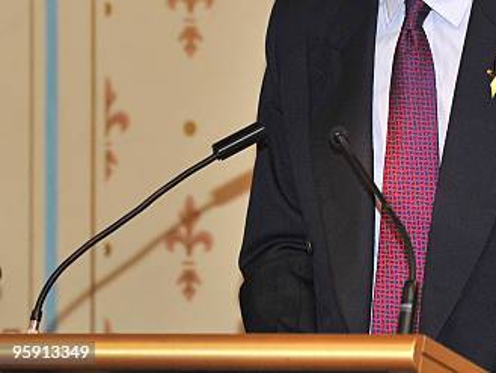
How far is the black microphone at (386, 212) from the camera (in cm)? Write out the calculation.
Edge pixels: (340, 129), (412, 333)
Physical size parallel to the image plane ≈ 28.0 cm
Size in pixels = √((412 − 340)² + (333 − 129)²) = 216 px
Focal length ≈ 3080 px
Distance from the camera = focal length × physical size ÷ size in pixels = 3080 × 28.0 ÷ 216 = 399.3 cm
